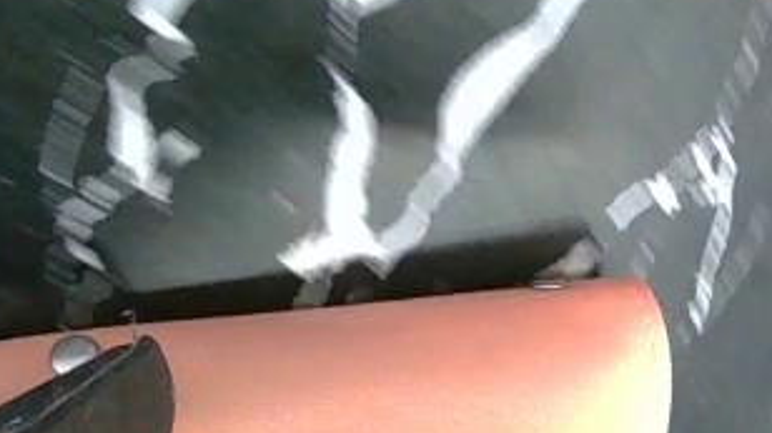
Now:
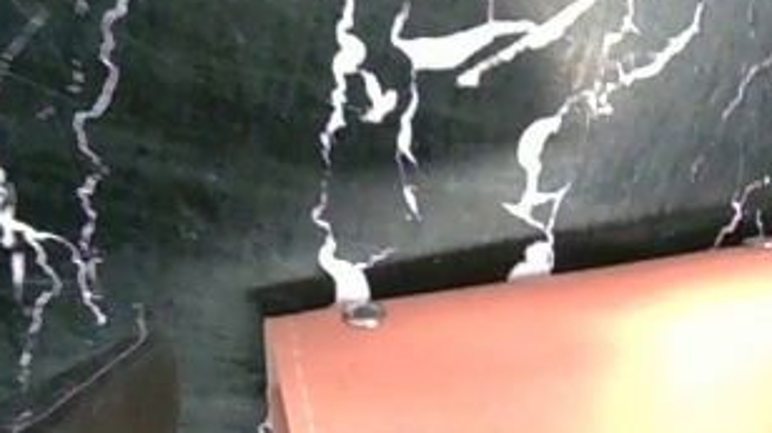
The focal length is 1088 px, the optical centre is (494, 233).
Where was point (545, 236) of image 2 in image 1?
out of view
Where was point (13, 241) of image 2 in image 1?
out of view
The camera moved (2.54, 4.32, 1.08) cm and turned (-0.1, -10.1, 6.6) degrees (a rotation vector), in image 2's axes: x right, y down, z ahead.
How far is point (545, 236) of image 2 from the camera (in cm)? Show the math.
In image 1: out of view, so can't triangulate
Depth by eye ≈ 19.0 cm
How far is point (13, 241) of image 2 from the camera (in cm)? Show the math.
In image 1: out of view, so can't triangulate
Depth by eye ≈ 16.3 cm
